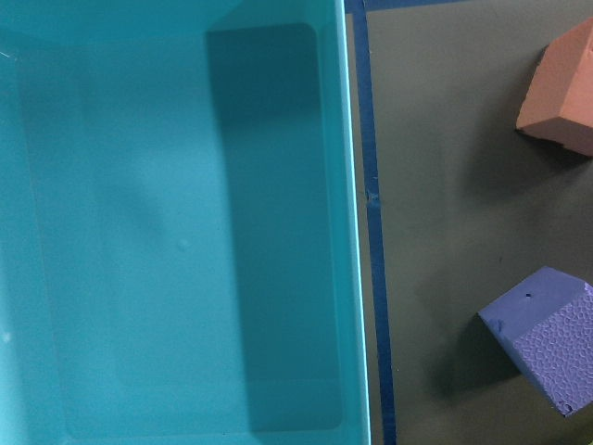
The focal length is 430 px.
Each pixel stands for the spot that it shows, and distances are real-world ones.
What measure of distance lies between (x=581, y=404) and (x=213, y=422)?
10.10 inches

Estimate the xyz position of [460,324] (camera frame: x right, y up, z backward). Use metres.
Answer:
(0.122, -0.075, -0.322)

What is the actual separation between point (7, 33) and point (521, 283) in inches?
15.65

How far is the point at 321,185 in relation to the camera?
1.032 ft

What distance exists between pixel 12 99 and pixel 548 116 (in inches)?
14.34

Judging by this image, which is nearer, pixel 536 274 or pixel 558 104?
pixel 558 104

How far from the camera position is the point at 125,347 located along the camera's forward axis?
0.335m

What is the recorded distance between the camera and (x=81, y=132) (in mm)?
318

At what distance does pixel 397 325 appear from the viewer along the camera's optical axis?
1.063 ft

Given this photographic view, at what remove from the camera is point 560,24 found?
0.295m

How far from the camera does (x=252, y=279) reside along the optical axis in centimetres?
32.5

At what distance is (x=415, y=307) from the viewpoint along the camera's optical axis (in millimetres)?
322

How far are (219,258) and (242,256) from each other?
18mm

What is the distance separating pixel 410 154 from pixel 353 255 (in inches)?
4.95

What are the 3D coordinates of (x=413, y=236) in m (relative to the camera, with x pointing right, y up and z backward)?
(0.086, -0.009, -0.316)

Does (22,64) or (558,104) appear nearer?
(558,104)

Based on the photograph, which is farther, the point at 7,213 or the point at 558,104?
the point at 7,213

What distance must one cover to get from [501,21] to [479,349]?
0.235 meters

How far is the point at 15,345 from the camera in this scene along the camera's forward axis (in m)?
0.310

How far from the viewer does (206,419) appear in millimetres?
339

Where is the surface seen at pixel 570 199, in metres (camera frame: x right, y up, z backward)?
(0.195, 0.018, -0.307)
